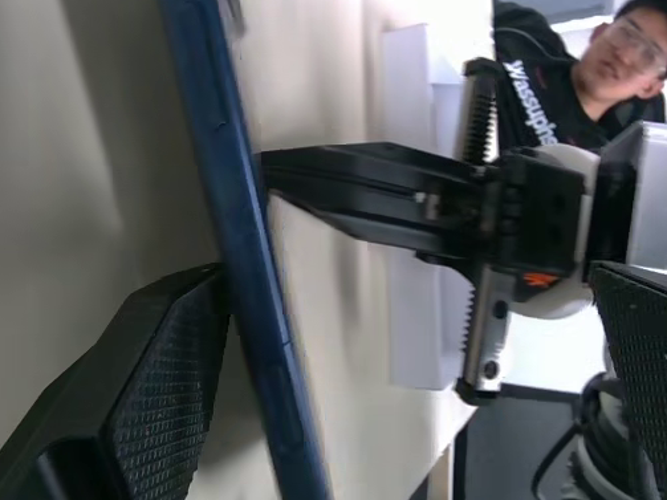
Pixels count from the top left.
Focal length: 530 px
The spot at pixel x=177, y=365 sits 2.9 in from the camera.
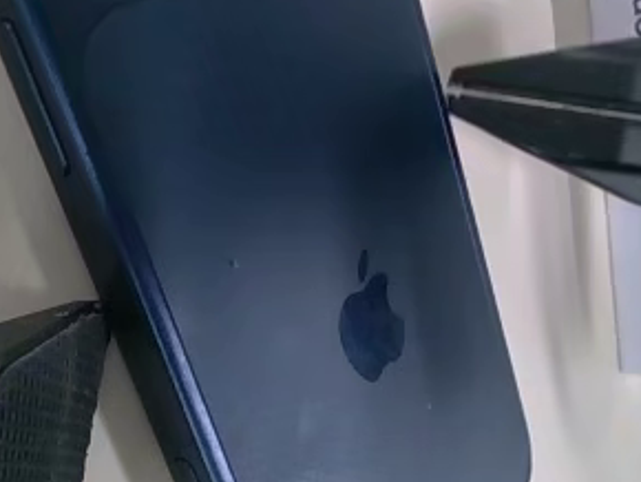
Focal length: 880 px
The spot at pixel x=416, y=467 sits 5.2 in from the camera.
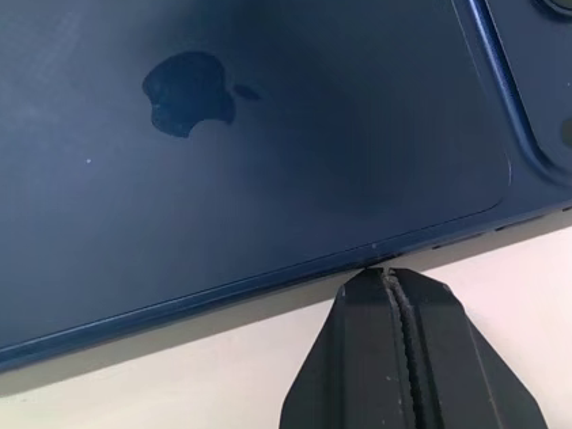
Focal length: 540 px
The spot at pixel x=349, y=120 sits 3.8 in from the camera.
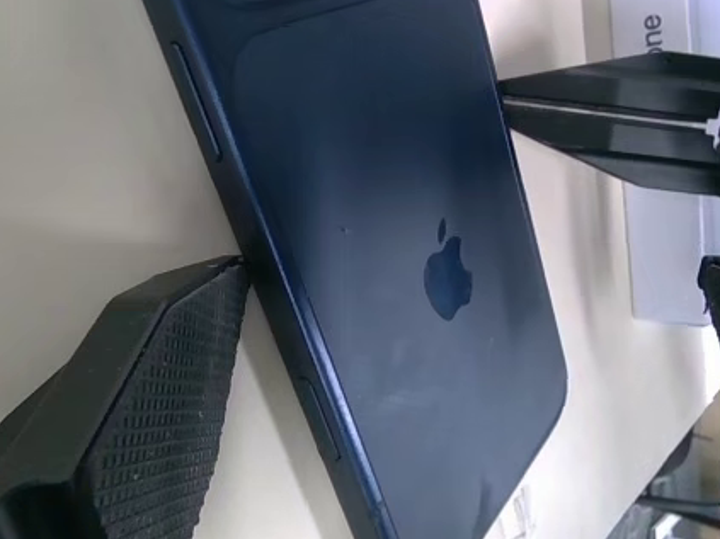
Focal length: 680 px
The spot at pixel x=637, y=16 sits 8.0 in from the camera.
